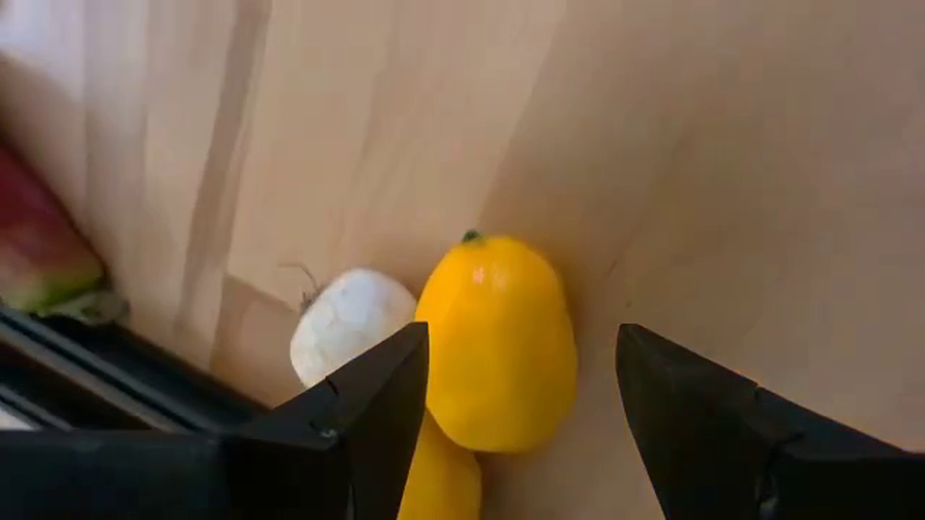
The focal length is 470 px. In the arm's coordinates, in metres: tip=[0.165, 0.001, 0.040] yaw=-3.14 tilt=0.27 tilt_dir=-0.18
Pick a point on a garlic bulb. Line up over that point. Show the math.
Garlic bulb: pixel (351, 325)
Going straight down, the gripper lands at: (527, 301)
Gap right in the picture ≈ -0.060 m
Gap up in the picture ≈ -0.016 m
Picture right, in the arm's axes = (cos(yaw), sin(yaw)) = (cos(-3.14), sin(-3.14)) = (-1.000, -0.002)
Picture up, in the arm's axes = (-sin(yaw), cos(yaw)) = (0.002, -1.000)
Move = gap right × picture right + gap up × picture up = -0.060 × (-1.000, -0.002) + (-0.016) × (0.002, -1.000) = (0.060, 0.016) m
Goal = tip + move = (0.165, 0.001) + (0.060, 0.016) = (0.225, 0.017) m
Distance to move = √(0.060² + 0.016²) = 0.062 m
Already lined up (within 0.02 m)? 0.062 ≥ 0.02, so no
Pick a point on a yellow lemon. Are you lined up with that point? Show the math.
Yellow lemon: pixel (496, 344)
Going straight down, the gripper lands at: (527, 301)
Gap right in the picture ≈ -0.008 m
Gap up in the picture ≈ -0.012 m
Picture right, in the arm's axes = (cos(yaw), sin(yaw)) = (cos(-3.14), sin(-3.14)) = (-1.000, -0.002)
Picture up, in the arm's axes = (-sin(yaw), cos(yaw)) = (0.002, -1.000)
Move = gap right × picture right + gap up × picture up = -0.008 × (-1.000, -0.002) + (-0.012) × (0.002, -1.000) = (0.008, 0.012) m
Goal = tip + move = (0.165, 0.001) + (0.008, 0.012) = (0.173, 0.013) m
Distance to move = √(0.008² + 0.012²) = 0.014 m
Lined up (within 0.02 m)? 0.014 < 0.02, so yes
